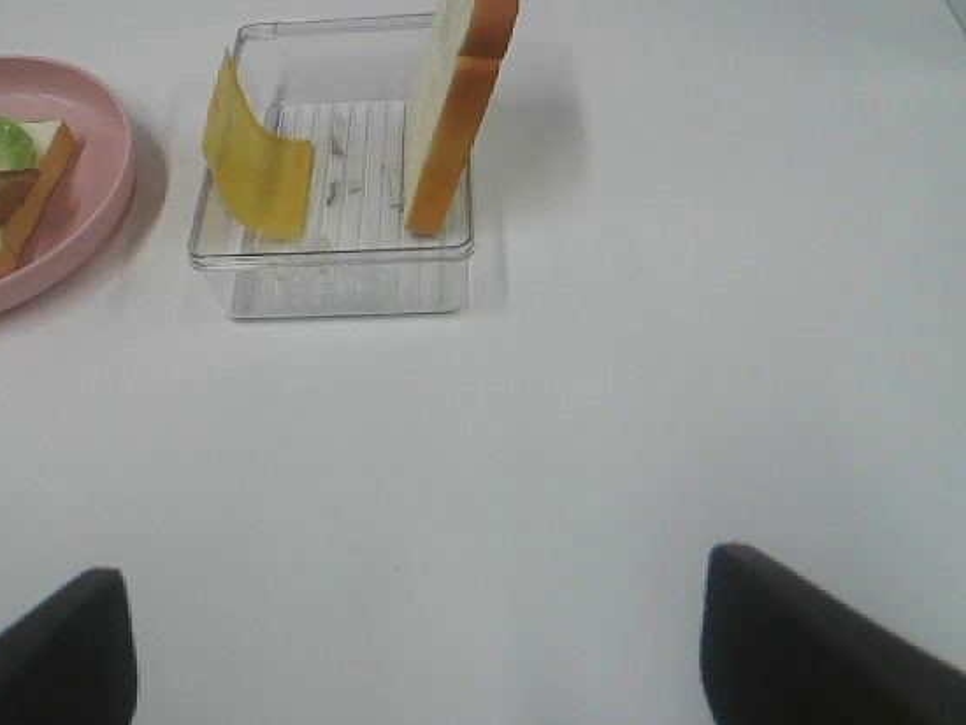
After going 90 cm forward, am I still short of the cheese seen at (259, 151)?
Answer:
No
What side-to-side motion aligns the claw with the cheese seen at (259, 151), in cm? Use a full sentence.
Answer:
For the fingers to line up with the cheese seen at (259, 151), the hand should shift 7.3 cm to the left.
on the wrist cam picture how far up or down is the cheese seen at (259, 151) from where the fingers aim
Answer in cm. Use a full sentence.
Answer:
From the hand camera's perspective, the cheese seen at (259, 151) is offset from the gripper centerline by 2.1 cm up.
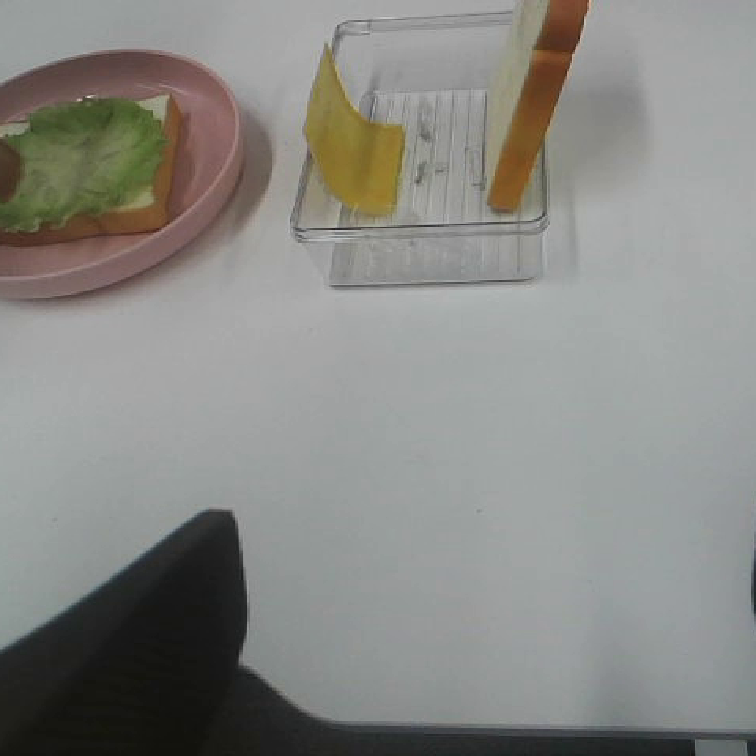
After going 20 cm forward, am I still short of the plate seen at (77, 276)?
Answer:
Yes
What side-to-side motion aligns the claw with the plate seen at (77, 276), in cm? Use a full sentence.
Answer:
For the fingers to line up with the plate seen at (77, 276), the hand should shift 21.7 cm to the left.
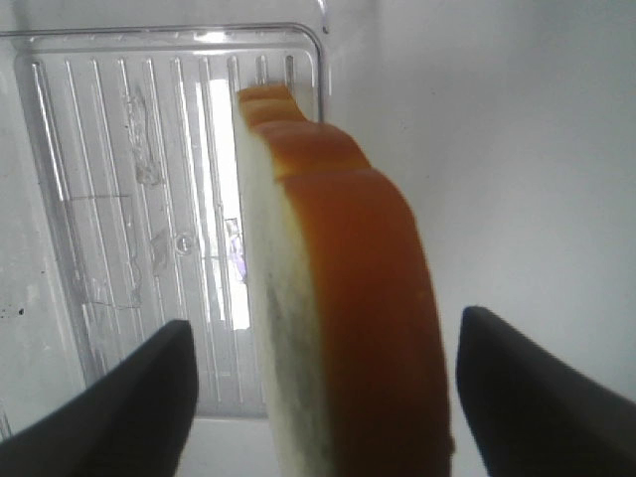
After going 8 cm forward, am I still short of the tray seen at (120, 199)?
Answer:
Yes
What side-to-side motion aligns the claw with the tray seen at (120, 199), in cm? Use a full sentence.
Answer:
For the fingers to line up with the tray seen at (120, 199), the hand should shift 8.3 cm to the left.
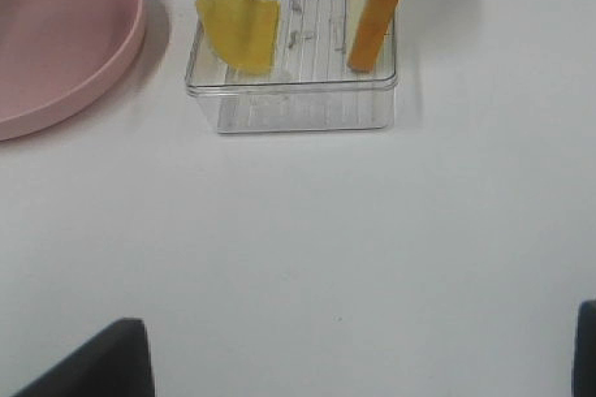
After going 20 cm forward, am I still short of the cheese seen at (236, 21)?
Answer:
Yes
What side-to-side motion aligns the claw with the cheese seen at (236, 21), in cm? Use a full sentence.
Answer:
For the fingers to line up with the cheese seen at (236, 21), the hand should shift 7.8 cm to the left.
